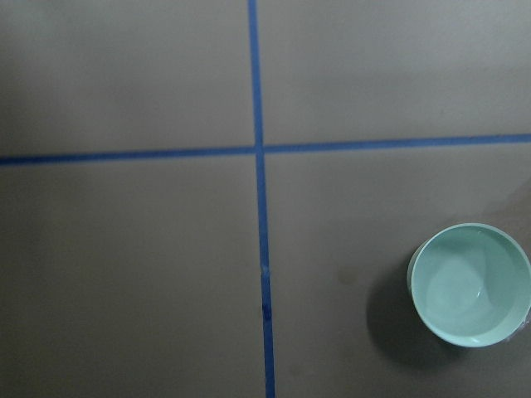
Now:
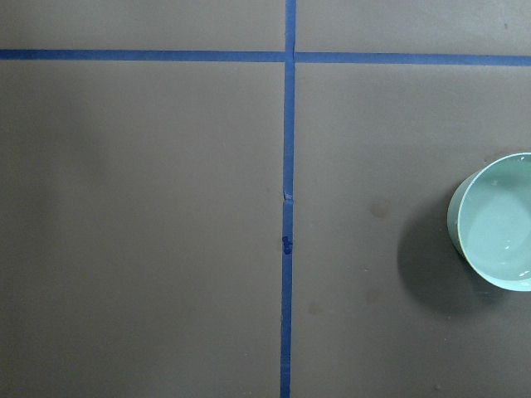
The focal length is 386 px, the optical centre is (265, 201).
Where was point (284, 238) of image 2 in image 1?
[264, 307]
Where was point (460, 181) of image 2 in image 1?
[415, 247]
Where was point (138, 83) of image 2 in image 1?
[131, 179]
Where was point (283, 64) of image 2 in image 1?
[254, 156]
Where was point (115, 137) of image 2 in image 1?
[113, 226]
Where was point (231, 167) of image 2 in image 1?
[214, 246]
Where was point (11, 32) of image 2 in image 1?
[22, 142]
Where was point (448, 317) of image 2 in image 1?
[417, 372]
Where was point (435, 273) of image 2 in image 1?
[401, 331]
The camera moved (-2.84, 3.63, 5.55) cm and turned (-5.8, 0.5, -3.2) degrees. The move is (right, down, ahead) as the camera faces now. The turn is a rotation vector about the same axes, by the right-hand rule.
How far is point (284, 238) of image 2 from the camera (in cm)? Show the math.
Same point in image 1: (264, 307)
Lens distortion: small
Corrected for the turn = (264, 307) rotated by (5.8, -0.5, 3.2) degrees = (256, 266)
Disparity in x = 256 - 284 = -28 px
Pixels from centre = 256 - 265 = -9 px
Depth = (focal length * move right - pixels from centre * move ahead) / disparity = (386 * (-2.84) - (-9) * 5.55) / (-28) = (-1096.24 - (-49.95)) / (-28) = -1046.29 / (-28) = 37.4 cm
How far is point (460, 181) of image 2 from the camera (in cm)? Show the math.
Same point in image 1: (415, 247)
Lens distortion: small
Corrected for the turn = (415, 247) rotated by (5.8, -0.5, 3.2) degrees = (408, 216)
Disparity in x = 408 - 460 = -52 px
Pixels from centre = 408 - 265 = 143 px
Depth = (focal length * move right - pixels from centre * move ahead) / disparity = (386 * (-2.84) - 143 * 5.55) / (-52) = (-1096.24 - 793.65) / (-52) = -1889.89 / (-52) = 36.3 cm
